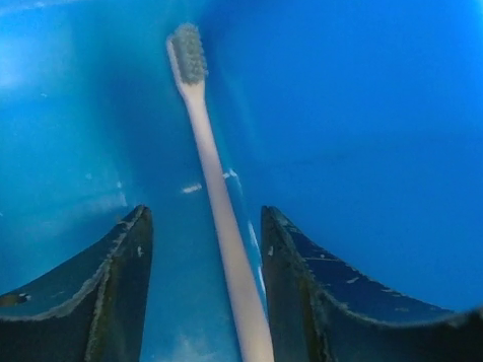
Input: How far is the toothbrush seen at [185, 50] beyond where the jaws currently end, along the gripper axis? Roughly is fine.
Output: 5 centimeters
